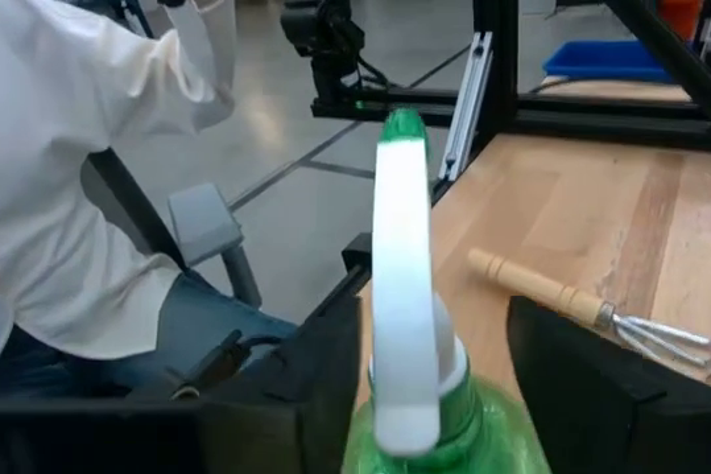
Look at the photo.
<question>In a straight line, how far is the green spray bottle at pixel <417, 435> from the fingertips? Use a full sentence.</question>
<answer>From the end effector fingertips to the green spray bottle at pixel <417, 435> it is 32 mm.</answer>
